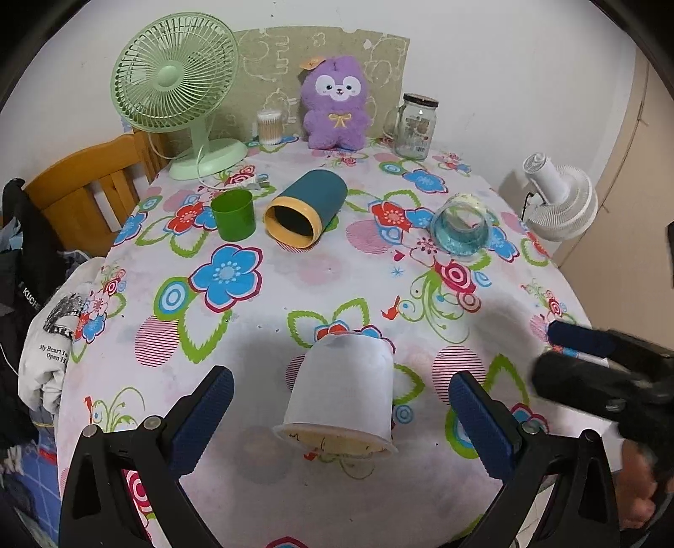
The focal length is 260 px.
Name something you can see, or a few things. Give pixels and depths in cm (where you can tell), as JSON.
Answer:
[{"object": "green cup", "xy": [234, 215], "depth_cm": 26.6}, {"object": "green fan", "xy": [177, 89]}, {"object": "glass cup", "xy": [461, 226]}, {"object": "white plastic cup", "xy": [343, 390], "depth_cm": 13.5}]

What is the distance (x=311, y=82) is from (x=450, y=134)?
40.8cm

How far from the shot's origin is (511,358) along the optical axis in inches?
8.71

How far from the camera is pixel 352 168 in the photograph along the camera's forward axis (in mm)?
431

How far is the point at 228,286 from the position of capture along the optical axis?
25.5 cm

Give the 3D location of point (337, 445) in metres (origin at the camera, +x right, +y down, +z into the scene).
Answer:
(-0.002, 0.113, 0.172)

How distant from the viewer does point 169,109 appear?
0.257m

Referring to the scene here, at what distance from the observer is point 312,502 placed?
14.3 centimetres

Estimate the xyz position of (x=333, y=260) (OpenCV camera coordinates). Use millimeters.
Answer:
(-6, -38, 285)

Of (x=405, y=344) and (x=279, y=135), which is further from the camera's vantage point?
(x=279, y=135)

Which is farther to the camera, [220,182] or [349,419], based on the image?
[220,182]

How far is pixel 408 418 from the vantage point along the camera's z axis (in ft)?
0.614

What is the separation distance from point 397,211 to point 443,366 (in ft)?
0.747

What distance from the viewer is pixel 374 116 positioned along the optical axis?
519mm

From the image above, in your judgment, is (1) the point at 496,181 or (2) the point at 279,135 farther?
(1) the point at 496,181

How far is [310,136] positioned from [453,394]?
0.532 m

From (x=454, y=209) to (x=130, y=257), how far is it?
496 mm

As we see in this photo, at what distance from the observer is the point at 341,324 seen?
23.7 centimetres
